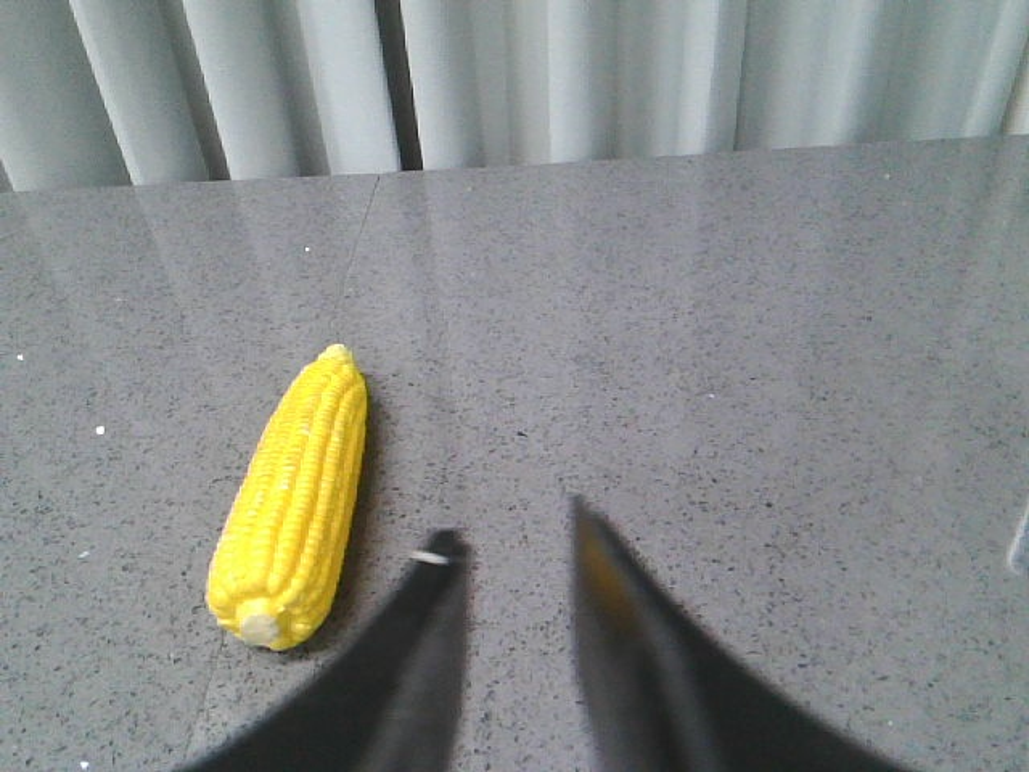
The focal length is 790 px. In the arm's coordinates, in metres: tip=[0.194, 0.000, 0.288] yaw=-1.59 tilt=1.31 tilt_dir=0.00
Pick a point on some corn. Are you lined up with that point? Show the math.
Corn: at (274, 578)
Spot straight below the gripper: below the image
Offset right in the image ≈ -0.105 m
Offset up in the image ≈ 0.118 m
Image right, in the arm's axes = (cos(yaw), sin(yaw)) = (cos(-1.59), sin(-1.59)) = (-0.019, -1.000)
Image up, in the arm's axes = (-sin(yaw), cos(yaw)) = (1.000, -0.019)
Move = offset right × image right + offset up × image up = -0.105 × (-0.019, -1.000) + 0.118 × (1.000, -0.019) = (0.120, 0.103) m
Target = tip + move = (0.194, 0.000) + (0.120, 0.103) = (0.314, 0.103) m
Distance to move = √(0.120² + 0.103²) = 0.158 m
Lined up (within 0.02 m)? 0.158 ≥ 0.02, so no
